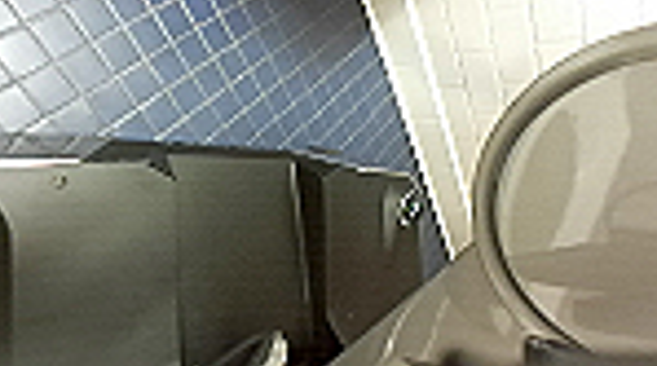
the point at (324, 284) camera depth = 20 in
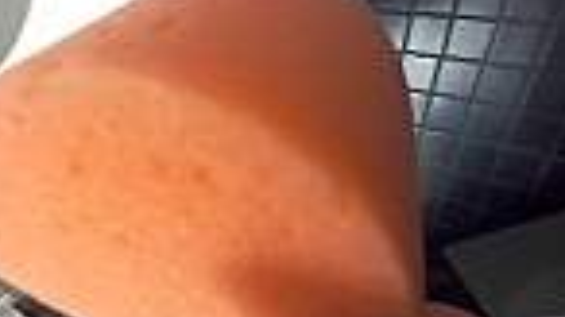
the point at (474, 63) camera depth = 17 in
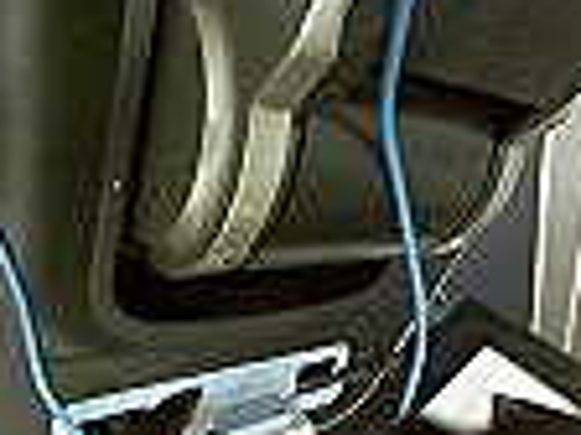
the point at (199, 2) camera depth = 6 in
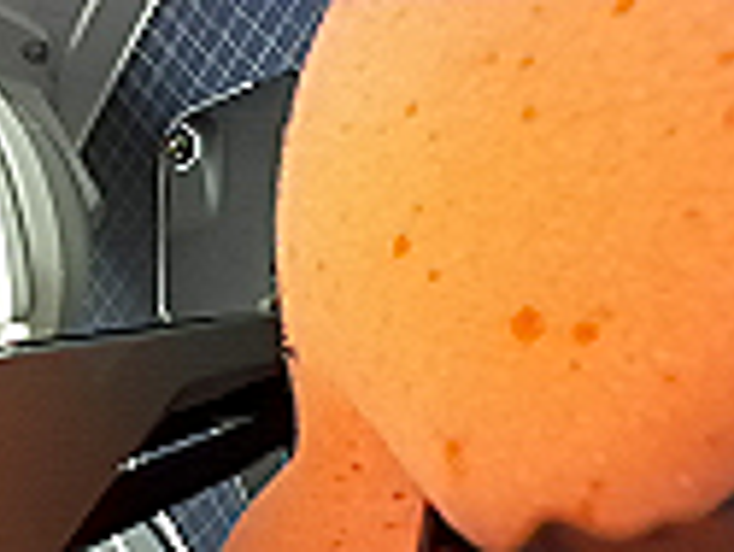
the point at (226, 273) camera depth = 24 in
